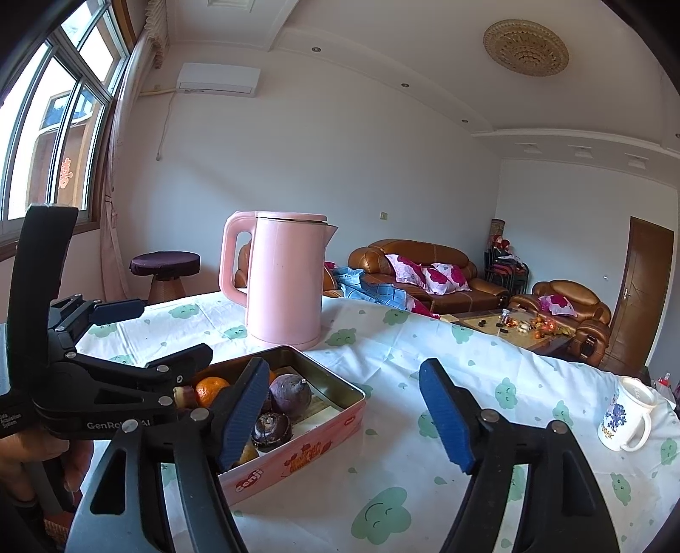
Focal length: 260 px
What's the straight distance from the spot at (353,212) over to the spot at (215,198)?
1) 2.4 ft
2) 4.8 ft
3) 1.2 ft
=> 2) 4.8 ft
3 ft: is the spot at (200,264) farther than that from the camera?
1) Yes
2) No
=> 1) Yes
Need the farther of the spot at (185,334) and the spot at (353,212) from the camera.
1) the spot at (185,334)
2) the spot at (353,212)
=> 2) the spot at (353,212)
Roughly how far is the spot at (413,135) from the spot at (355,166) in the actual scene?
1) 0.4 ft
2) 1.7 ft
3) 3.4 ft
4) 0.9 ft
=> 3) 3.4 ft
